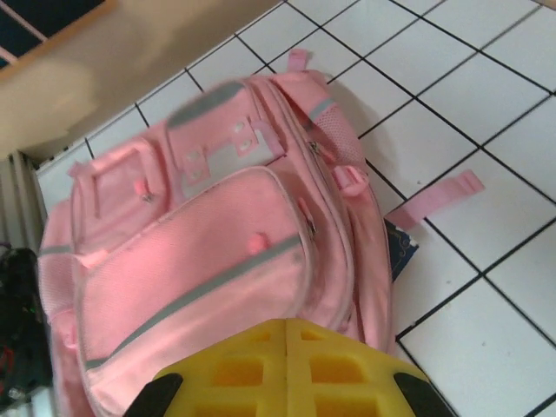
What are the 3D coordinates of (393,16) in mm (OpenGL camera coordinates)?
(163, 275, -479)

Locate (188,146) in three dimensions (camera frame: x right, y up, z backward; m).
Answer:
(-0.102, 0.076, -0.396)

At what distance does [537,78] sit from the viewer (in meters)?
0.38

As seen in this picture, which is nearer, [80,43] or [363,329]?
[363,329]

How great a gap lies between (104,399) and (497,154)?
1.402ft

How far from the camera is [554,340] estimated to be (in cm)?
28.1

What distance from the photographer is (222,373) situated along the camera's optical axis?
0.234ft

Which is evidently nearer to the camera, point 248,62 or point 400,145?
point 400,145

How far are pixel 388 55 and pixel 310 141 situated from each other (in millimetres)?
217

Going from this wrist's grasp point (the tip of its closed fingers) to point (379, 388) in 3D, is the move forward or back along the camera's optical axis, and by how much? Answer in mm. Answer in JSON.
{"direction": "back", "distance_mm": 35}

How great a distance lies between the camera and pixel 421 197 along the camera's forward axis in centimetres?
36.0

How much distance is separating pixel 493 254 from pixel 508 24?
11.85 inches

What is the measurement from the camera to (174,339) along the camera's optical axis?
0.25 m

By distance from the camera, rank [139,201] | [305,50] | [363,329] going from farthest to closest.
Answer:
[305,50]
[139,201]
[363,329]

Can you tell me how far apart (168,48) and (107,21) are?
0.332 ft

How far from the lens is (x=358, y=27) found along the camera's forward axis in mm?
489

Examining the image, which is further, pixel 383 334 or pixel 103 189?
pixel 103 189

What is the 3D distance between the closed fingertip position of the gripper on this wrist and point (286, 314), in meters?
0.14

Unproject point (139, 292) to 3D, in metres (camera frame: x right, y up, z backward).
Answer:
(-0.117, -0.068, -0.290)

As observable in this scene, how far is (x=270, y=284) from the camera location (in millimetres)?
244

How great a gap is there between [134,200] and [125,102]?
1.073 feet

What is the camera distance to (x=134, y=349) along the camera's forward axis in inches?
10.19

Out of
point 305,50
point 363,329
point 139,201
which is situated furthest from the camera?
point 305,50

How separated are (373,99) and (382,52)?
0.08 meters

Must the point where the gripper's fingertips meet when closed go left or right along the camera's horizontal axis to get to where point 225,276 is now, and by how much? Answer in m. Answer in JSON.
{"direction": "left", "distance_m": 0.042}

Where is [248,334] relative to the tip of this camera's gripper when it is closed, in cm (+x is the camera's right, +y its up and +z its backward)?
(-0.9, 0.6, 1.3)

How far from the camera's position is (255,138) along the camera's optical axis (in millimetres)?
349
